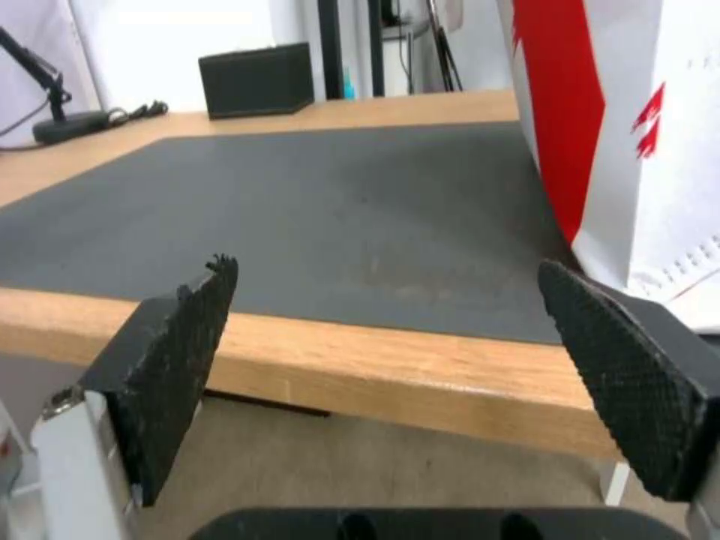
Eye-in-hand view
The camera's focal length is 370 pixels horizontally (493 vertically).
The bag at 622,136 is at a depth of 17.5 cm.
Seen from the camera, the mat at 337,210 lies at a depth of 35.8 cm.
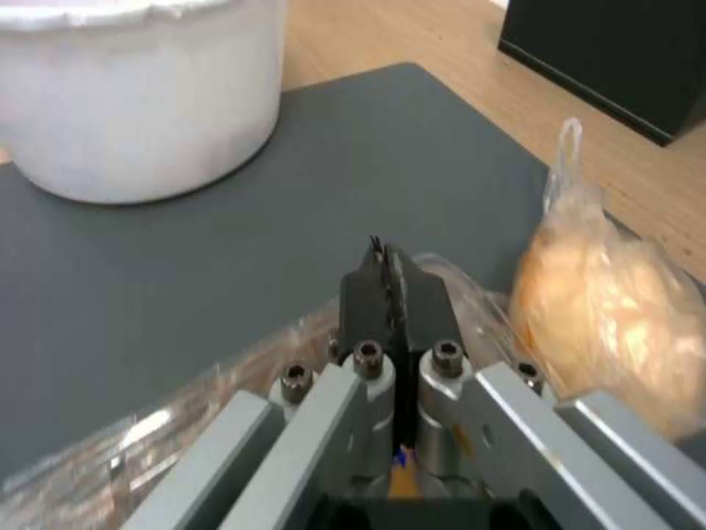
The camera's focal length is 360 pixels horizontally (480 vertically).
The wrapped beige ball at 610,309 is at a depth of 13.4 cm.
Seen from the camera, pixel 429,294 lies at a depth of 11.2 cm.
